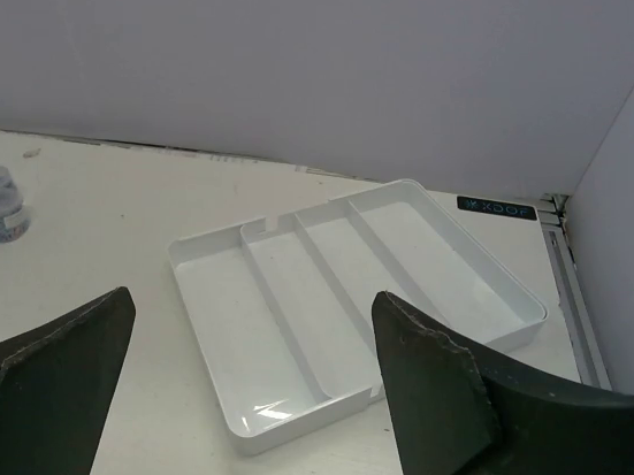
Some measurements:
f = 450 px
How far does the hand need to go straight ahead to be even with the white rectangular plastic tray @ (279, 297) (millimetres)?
219 millimetres.
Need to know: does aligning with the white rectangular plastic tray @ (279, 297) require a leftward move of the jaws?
No.
